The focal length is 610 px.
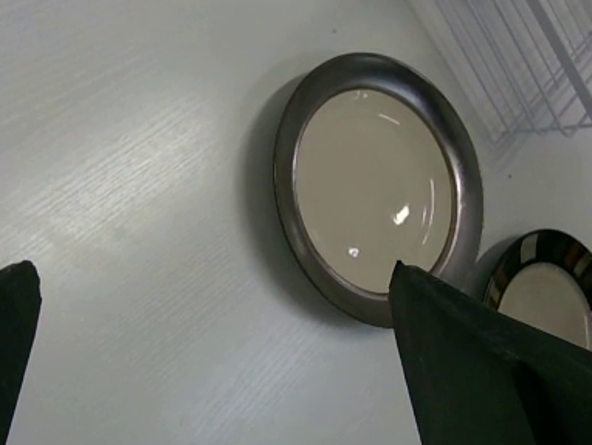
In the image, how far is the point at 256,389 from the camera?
0.43 m

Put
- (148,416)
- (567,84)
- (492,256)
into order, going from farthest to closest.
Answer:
(567,84) → (492,256) → (148,416)

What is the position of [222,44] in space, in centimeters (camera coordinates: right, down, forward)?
(-5.6, -13.5, 45.4)

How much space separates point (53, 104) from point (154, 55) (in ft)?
0.27

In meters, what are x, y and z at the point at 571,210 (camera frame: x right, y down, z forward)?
(0.294, -0.014, 0.680)

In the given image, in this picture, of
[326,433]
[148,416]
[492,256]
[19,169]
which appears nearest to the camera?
[19,169]

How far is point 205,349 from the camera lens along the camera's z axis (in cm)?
41.4

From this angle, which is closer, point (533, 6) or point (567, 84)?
point (533, 6)

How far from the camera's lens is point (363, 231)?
499mm

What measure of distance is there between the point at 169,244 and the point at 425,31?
33.6cm

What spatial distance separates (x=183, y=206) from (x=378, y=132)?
0.621ft

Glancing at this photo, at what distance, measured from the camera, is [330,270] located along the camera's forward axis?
45.8 cm

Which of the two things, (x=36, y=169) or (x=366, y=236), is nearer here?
(x=36, y=169)

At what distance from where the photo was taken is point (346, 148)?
1.631 ft

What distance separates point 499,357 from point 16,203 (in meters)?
0.33

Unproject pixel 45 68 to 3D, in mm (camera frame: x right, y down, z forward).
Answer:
(-161, -99, 374)

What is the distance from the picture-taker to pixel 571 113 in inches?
27.74

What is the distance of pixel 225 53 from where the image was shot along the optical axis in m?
0.45

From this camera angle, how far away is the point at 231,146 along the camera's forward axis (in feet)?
1.47

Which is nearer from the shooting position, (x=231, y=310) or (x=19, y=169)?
(x=19, y=169)

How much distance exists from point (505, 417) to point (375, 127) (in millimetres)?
441

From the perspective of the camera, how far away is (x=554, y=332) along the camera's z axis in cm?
62.4

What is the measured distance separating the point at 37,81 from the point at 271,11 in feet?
0.66
